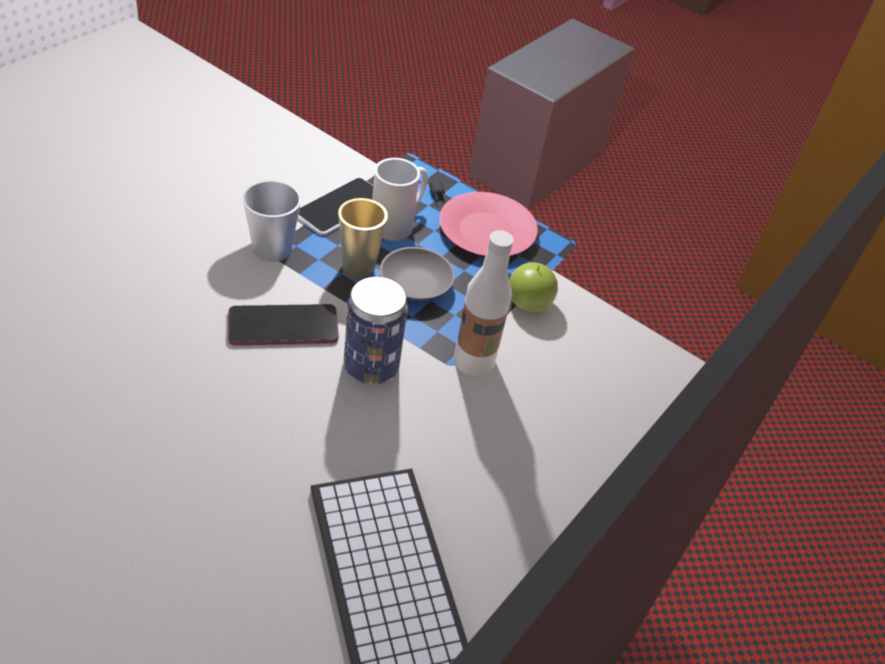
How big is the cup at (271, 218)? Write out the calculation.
Real size ≈ 12.2 cm
Endpoints: (271, 180), (271, 261)
Size in the image = 261 − 180 = 81 px
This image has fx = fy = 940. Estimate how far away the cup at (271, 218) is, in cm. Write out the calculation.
Distance = focal length × real size / size in the image = 940 × 12.2 / 81 = 141.6 cm
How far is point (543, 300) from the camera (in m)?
1.39
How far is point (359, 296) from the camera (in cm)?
121.4
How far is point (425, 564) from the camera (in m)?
1.09
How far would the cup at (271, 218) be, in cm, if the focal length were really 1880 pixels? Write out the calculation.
Distance = focal length × real size / size in the image = 1880 × 12.2 / 81 = 283.2 cm
